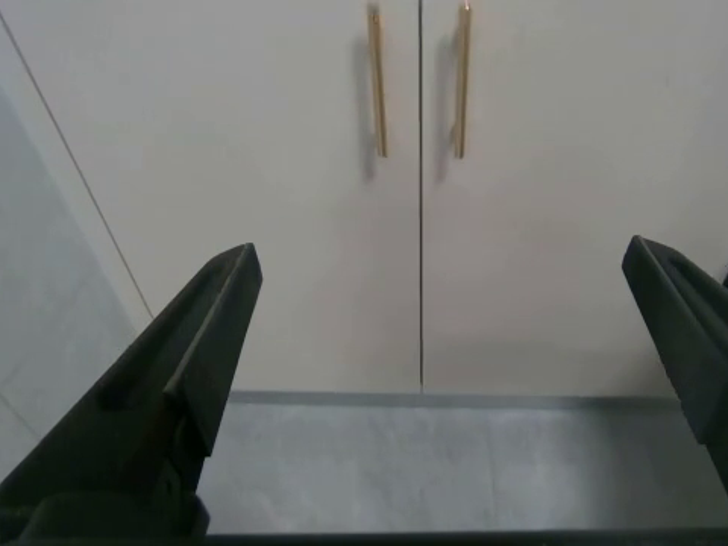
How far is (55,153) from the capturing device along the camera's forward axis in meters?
0.614

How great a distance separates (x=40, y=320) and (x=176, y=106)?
307 millimetres

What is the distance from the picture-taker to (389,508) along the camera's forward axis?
0.833 metres

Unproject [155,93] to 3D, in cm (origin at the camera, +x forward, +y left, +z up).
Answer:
(54.8, 22.1, 19.2)

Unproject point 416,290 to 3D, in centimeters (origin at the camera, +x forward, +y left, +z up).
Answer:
(70.2, -7.6, -2.5)

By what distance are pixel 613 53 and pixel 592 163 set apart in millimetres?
121

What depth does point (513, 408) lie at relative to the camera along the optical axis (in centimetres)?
95.8

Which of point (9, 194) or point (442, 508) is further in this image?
point (442, 508)

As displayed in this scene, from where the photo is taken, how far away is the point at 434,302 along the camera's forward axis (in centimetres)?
71.4

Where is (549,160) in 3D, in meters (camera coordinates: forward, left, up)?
(0.545, -0.211, 0.129)

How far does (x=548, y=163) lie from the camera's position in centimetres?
54.8

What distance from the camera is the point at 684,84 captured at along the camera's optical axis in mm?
473

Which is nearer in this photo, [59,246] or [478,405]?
[59,246]

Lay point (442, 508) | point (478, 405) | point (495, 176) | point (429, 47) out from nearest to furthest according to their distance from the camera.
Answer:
point (429, 47) → point (495, 176) → point (442, 508) → point (478, 405)

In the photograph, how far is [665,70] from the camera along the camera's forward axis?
467 millimetres

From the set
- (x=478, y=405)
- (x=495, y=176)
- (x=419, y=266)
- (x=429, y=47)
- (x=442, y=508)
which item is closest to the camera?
(x=429, y=47)

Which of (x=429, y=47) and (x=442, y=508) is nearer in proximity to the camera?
(x=429, y=47)

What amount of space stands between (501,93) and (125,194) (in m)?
0.469

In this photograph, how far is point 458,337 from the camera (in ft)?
2.494

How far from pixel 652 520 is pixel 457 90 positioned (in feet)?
2.440

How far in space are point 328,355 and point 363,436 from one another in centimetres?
22.9

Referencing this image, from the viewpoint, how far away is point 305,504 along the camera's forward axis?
0.856m

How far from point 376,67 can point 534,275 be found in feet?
1.153
